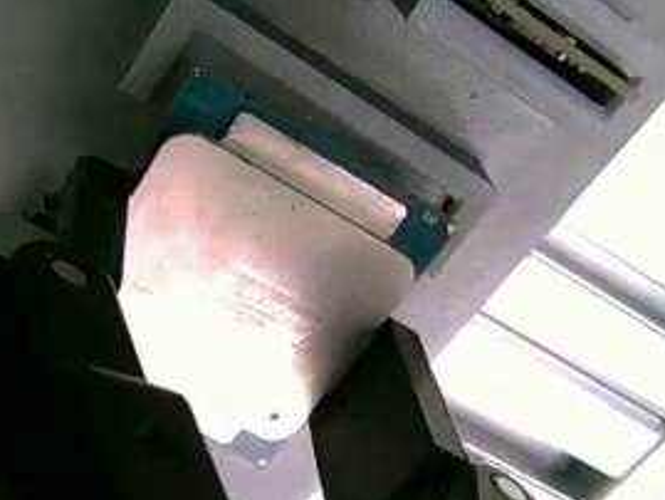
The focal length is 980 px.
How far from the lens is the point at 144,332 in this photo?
0.488ft

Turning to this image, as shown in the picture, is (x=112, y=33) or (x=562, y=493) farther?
(x=562, y=493)

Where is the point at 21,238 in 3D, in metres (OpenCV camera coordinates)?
(-0.040, -0.002, 0.122)

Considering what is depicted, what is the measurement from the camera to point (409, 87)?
0.527 feet

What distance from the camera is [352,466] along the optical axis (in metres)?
0.147

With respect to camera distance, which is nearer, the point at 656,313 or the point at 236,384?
the point at 236,384

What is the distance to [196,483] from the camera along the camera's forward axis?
8.6cm

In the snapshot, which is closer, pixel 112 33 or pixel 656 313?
pixel 112 33

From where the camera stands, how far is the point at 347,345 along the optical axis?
0.155 m

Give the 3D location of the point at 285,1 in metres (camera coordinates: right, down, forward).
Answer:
(-0.008, -0.037, 0.153)

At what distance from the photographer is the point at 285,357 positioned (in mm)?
154

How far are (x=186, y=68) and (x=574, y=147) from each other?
0.065 metres

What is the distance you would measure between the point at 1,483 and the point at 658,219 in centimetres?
13.0

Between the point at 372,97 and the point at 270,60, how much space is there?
18mm

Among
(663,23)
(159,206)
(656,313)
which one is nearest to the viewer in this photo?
(159,206)

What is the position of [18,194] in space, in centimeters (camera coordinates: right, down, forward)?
(-5.3, -1.0, 16.1)

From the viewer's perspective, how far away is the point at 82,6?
149mm

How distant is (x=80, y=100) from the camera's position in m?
0.156

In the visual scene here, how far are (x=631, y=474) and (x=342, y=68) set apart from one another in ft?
0.358

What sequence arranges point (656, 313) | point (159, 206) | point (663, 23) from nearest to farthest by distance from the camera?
1. point (159, 206)
2. point (663, 23)
3. point (656, 313)

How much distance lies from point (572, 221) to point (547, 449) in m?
0.051

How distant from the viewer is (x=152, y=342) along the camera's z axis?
0.491 ft
